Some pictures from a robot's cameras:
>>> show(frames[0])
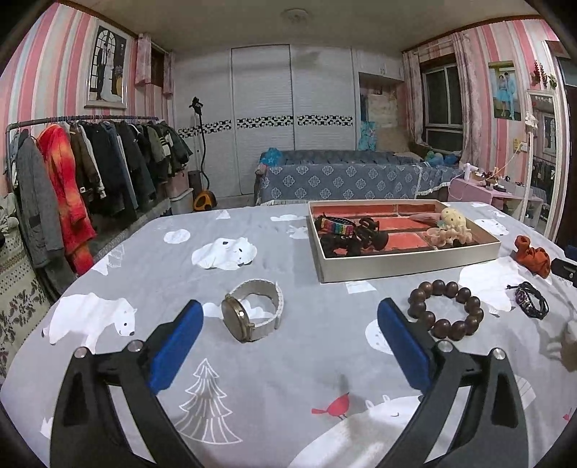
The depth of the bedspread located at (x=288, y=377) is 15.4 centimeters.
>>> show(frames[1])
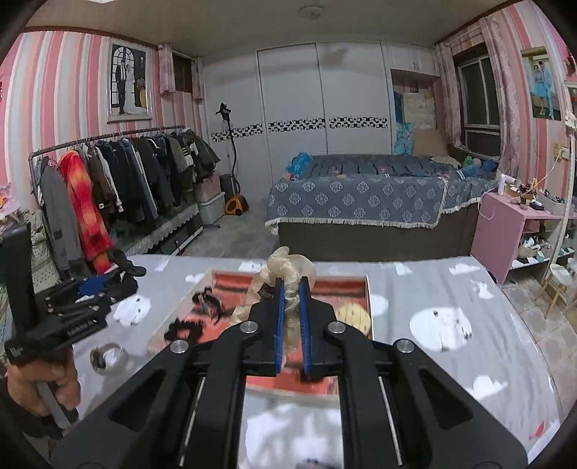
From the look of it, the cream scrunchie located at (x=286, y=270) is 13.2 centimeters from the camera.
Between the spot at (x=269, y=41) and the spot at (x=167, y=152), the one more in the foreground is the spot at (x=167, y=152).
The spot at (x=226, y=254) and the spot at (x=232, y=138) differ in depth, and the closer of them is the spot at (x=226, y=254).
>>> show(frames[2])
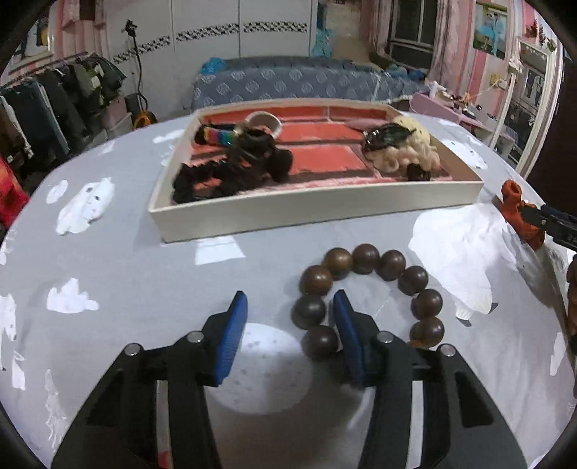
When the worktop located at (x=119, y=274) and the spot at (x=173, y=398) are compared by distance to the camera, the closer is the spot at (x=173, y=398).
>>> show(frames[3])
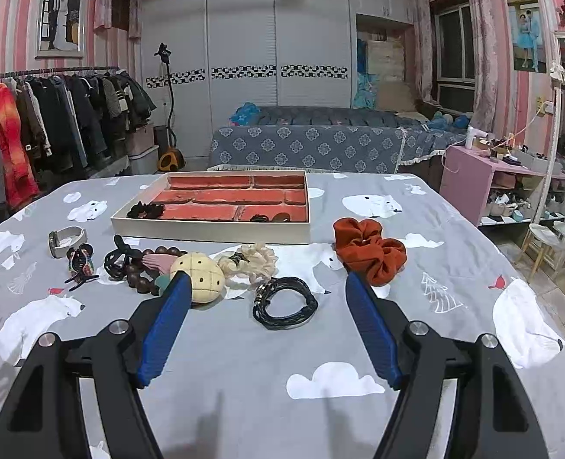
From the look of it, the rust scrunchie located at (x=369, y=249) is 30.7 centimeters from the camera.
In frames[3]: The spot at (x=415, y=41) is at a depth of 259.8 centimeters.
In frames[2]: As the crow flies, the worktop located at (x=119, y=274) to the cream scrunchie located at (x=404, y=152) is 29.0 centimeters.
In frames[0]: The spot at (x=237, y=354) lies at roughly 17.7 centimeters from the camera.
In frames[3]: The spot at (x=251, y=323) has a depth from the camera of 25.5 centimeters.
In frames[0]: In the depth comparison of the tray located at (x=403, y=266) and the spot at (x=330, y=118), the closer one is the tray located at (x=403, y=266).
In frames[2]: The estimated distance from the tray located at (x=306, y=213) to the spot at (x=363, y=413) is 13.8 centimeters.
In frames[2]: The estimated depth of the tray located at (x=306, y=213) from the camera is 16.3 centimeters.
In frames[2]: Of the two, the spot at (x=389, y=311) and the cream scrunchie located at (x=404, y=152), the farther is the cream scrunchie located at (x=404, y=152).
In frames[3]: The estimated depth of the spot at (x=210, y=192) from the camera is 56.1 centimeters.
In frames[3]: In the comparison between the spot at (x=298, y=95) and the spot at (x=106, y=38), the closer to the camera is the spot at (x=106, y=38).
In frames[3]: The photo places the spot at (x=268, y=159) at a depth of 165.5 centimeters.
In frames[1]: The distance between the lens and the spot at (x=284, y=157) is 336.2 centimeters.
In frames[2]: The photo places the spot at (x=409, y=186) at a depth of 16.0 centimeters.
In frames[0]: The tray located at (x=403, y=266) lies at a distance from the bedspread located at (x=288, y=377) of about 20.1 centimeters.
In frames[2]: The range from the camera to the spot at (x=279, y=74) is 110.4 centimeters.
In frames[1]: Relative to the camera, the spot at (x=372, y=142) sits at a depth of 303.8 centimeters.
